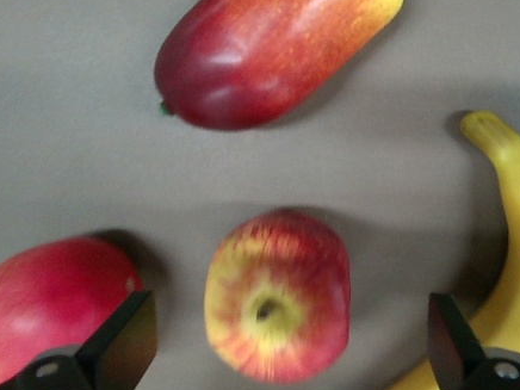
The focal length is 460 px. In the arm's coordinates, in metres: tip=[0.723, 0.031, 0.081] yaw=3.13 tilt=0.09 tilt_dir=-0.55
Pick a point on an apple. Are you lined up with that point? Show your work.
Apple: pixel (279, 293)
Spot straight below the gripper: (301, 290)
Offset right in the image ≈ -0.009 m
Offset up in the image ≈ -0.002 m
Image right, in the arm's axes = (cos(yaw), sin(yaw)) = (cos(3.13), sin(3.13)) = (-1.000, 0.012)
Image up, in the arm's axes = (-sin(yaw), cos(yaw)) = (-0.012, -1.000)
Move = offset right * image right + offset up * image up = -0.009 * (-1.000, 0.012) + (-0.002) * (-0.012, -1.000) = (0.009, 0.002) m
Target = tip + move = (0.723, 0.031) + (0.009, 0.002) = (0.732, 0.033) m
Length of the move = sqrt(0.009^2 + 0.002^2) = 0.009 m
Lined up (within 0.02 m)? 0.009 < 0.02, so yes
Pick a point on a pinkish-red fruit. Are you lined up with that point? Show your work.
Pinkish-red fruit: pixel (41, 311)
Spot straight below the gripper: (301, 290)
Offset right in the image ≈ -0.114 m
Offset up in the image ≈ -0.011 m
Image right, in the arm's axes = (cos(yaw), sin(yaw)) = (cos(3.13), sin(3.13)) = (-1.000, 0.012)
Image up, in the arm's axes = (-sin(yaw), cos(yaw)) = (-0.012, -1.000)
Move = offset right * image right + offset up * image up = -0.114 * (-1.000, 0.012) + (-0.011) * (-0.012, -1.000) = (0.114, 0.010) m
Target = tip + move = (0.723, 0.031) + (0.114, 0.010) = (0.837, 0.041) m
Length of the move = sqrt(0.114^2 + 0.010^2) = 0.114 m
Lined up (within 0.02 m)? 0.114 >= 0.02, so no
